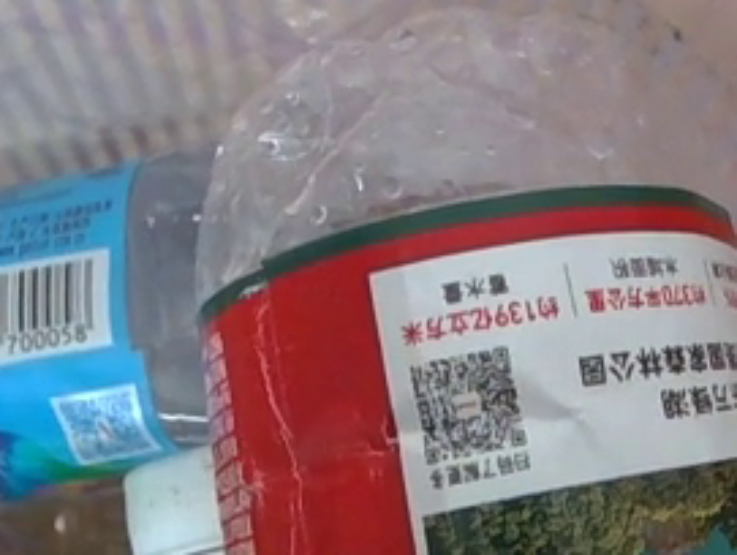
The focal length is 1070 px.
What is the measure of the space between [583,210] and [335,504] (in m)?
0.032

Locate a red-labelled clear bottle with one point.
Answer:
[507, 431]

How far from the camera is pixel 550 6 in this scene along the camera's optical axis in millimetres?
121

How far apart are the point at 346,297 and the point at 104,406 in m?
0.067

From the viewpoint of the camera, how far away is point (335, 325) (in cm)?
9.0

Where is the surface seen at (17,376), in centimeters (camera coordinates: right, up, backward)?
(-4.5, -1.3, -14.7)

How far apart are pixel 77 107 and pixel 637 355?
0.351ft

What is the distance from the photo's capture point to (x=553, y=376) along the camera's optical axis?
3.39 inches

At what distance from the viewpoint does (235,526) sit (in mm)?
96

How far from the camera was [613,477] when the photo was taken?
0.084 m

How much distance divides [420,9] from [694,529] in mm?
75

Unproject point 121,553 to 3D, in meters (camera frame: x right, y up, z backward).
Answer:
(-0.039, -0.044, -0.178)

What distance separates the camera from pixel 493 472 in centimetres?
8.4

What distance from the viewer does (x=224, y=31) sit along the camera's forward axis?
14.8 centimetres

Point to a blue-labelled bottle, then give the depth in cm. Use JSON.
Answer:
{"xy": [6, 335], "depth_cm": 14.8}

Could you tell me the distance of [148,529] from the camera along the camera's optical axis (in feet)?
0.496
